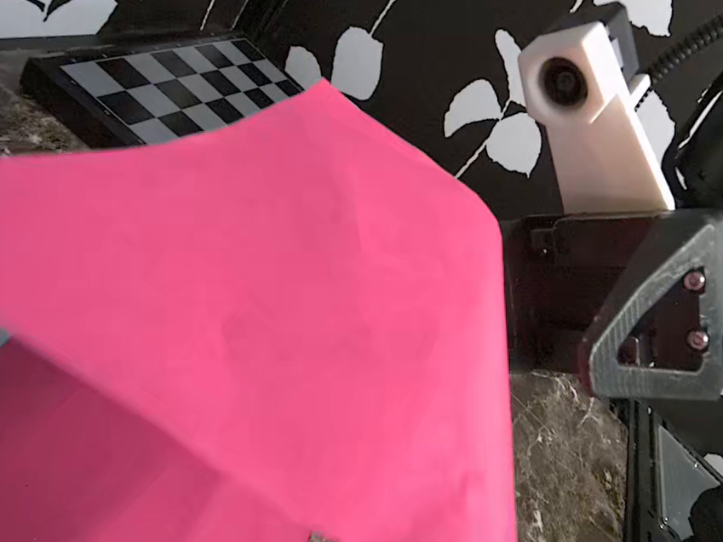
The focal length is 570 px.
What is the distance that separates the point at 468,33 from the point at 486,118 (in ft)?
0.34

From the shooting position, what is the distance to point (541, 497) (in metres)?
0.55

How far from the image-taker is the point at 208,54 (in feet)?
2.18

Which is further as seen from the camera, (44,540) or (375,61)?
(375,61)

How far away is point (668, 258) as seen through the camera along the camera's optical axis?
16.9 cm

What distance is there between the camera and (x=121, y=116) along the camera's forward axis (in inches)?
20.95

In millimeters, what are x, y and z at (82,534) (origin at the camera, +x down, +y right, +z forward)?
(128, -137, 348)

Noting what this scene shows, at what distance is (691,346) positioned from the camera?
175 millimetres

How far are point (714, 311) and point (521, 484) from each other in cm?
41.7

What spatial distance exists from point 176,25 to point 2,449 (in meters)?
0.53

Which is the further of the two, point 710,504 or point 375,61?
point 375,61

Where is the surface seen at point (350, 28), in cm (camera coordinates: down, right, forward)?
(-31.0, -0.8, 80.2)

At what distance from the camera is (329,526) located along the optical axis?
0.08m

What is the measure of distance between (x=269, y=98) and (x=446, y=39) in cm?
24.4

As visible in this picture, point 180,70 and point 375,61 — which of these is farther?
point 375,61

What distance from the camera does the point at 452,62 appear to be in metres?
0.75

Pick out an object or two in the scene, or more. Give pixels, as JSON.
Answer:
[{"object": "sheet", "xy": [235, 310]}]

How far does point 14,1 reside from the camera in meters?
0.57
